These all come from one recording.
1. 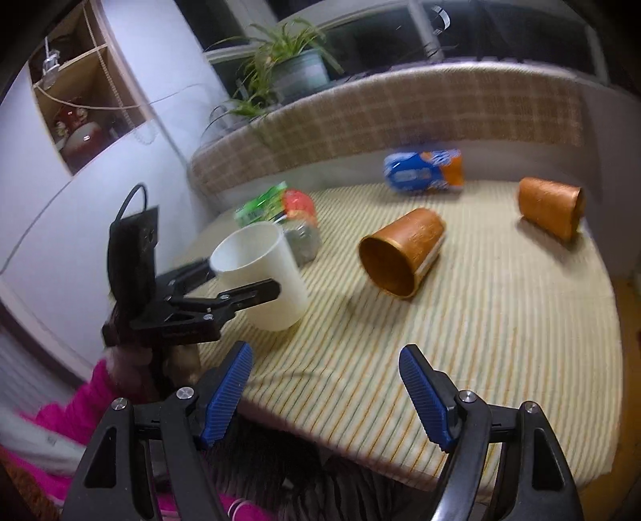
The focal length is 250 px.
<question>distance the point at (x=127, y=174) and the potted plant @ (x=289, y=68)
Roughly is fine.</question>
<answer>approximately 50 centimeters</answer>
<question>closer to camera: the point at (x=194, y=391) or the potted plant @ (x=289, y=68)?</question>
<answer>the point at (x=194, y=391)</answer>
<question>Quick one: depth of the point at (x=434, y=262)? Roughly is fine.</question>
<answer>approximately 26 centimeters</answer>
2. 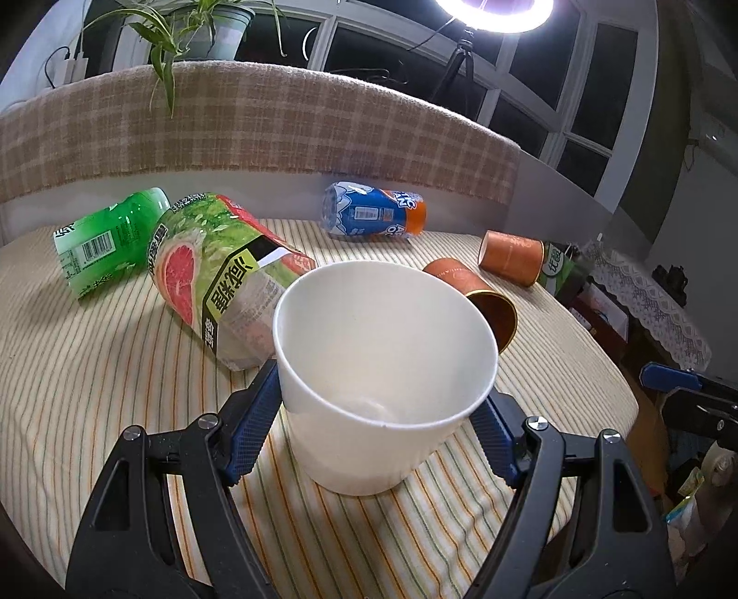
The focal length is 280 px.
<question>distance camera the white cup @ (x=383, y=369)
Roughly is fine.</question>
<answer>approximately 15 centimeters</answer>
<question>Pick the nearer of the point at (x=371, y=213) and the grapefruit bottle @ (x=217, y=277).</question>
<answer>the grapefruit bottle @ (x=217, y=277)</answer>
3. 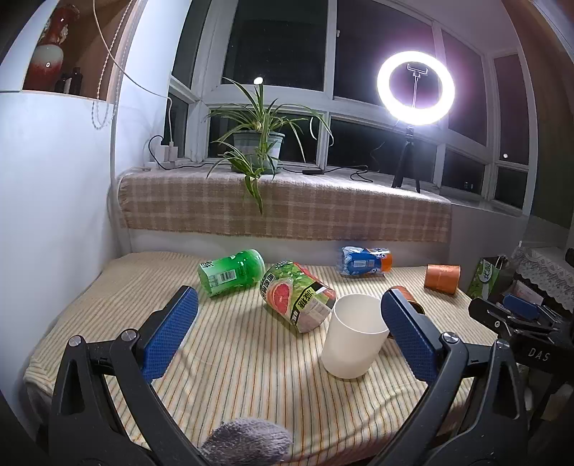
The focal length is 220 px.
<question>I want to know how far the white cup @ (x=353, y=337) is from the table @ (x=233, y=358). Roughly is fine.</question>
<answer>approximately 16 centimeters</answer>
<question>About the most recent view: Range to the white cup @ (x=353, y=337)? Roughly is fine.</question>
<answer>approximately 20 centimeters</answer>
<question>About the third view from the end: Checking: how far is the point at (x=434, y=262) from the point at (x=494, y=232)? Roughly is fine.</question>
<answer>approximately 10 centimeters</answer>
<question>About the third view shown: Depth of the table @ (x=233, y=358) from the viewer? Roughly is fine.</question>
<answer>approximately 25 centimeters</answer>
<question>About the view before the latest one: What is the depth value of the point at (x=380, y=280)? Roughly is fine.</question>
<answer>approximately 13 centimeters</answer>
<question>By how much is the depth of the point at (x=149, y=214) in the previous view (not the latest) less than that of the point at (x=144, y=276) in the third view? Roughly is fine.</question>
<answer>21 centimeters</answer>
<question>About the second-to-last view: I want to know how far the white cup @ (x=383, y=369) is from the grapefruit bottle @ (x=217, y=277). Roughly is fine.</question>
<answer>approximately 10 centimeters</answer>
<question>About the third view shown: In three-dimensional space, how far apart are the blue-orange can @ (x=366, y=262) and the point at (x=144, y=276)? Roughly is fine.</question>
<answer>approximately 49 centimeters</answer>
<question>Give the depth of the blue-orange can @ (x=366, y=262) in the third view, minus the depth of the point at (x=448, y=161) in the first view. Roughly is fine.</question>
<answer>18 centimeters</answer>
